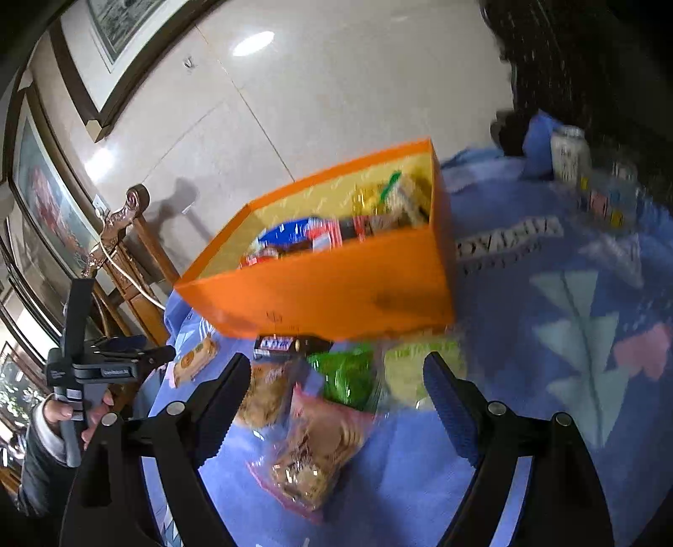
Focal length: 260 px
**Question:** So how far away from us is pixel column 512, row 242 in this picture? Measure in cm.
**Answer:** 24.1

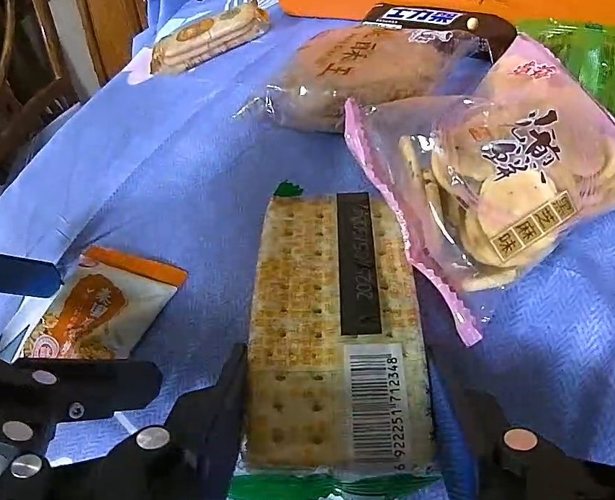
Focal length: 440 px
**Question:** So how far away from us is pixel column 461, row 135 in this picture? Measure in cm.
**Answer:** 12.4

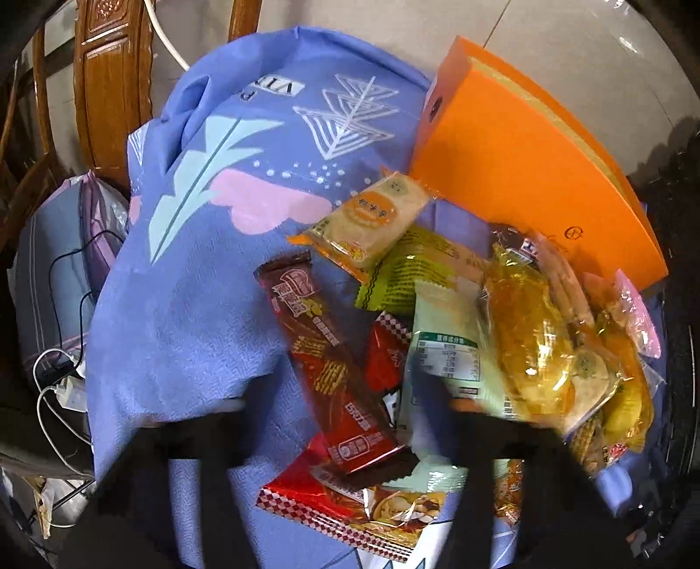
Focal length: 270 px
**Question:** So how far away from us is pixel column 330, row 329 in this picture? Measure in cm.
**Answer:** 12.2

